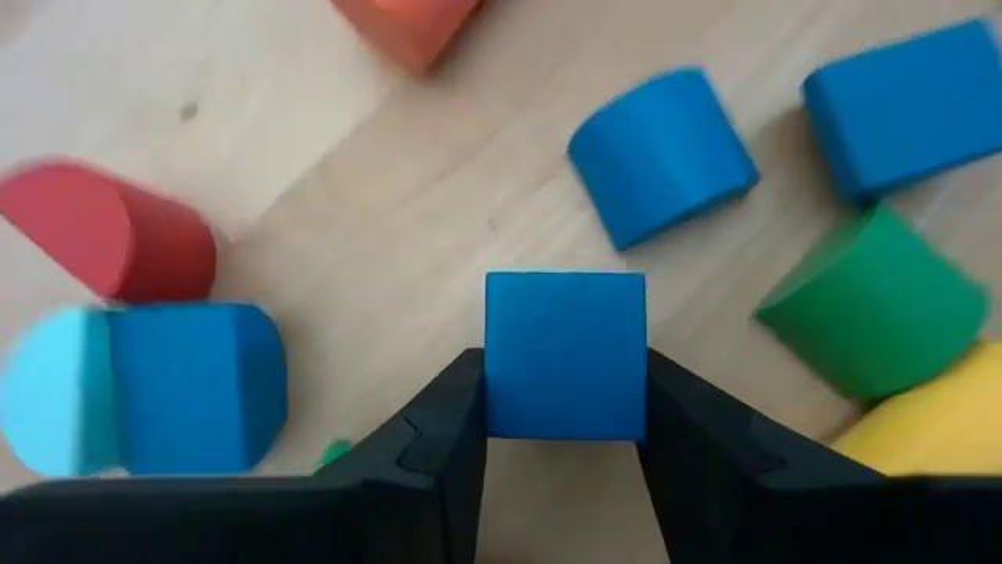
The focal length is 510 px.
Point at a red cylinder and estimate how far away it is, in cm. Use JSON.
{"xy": [118, 235], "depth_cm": 10.7}
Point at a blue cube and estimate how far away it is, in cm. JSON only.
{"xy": [564, 336], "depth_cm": 9.2}
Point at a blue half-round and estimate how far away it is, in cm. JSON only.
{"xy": [661, 155], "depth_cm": 11.1}
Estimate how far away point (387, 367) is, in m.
0.130
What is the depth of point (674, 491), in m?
0.077
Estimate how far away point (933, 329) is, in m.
0.105
